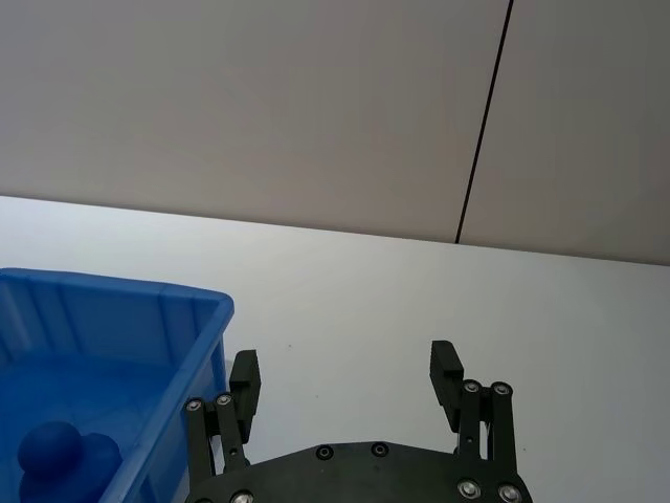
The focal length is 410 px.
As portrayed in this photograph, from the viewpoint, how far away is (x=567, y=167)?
1.518 feet

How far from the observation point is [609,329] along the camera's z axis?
0.389 metres

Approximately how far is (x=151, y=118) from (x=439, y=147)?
1.124 feet

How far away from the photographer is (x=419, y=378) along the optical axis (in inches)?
12.80

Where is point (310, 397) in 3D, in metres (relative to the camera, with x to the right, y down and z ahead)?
(-0.017, 0.107, 0.303)

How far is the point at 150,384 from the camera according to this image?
0.978 feet

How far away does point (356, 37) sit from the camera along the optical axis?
42.5 centimetres

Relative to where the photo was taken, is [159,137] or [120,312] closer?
[120,312]

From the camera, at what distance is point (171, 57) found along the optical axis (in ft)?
1.490

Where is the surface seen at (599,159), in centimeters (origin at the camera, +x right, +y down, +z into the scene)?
(29.5, -10.2, 45.3)

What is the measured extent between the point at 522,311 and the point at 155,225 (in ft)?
1.424

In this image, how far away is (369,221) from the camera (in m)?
0.529

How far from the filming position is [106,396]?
0.286 meters

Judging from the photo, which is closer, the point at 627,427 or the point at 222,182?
the point at 627,427

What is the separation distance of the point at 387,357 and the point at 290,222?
0.258 metres

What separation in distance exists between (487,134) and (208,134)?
32.4 cm

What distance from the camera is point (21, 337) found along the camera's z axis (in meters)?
0.306

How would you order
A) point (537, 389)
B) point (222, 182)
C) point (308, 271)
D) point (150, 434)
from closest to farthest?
1. point (150, 434)
2. point (537, 389)
3. point (308, 271)
4. point (222, 182)

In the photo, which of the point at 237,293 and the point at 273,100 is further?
the point at 273,100

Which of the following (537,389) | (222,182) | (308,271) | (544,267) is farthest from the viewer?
(222,182)

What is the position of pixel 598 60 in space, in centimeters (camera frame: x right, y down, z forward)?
(26.3, -19.0, 40.6)

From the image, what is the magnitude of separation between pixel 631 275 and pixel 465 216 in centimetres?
20.0

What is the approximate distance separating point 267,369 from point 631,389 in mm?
290
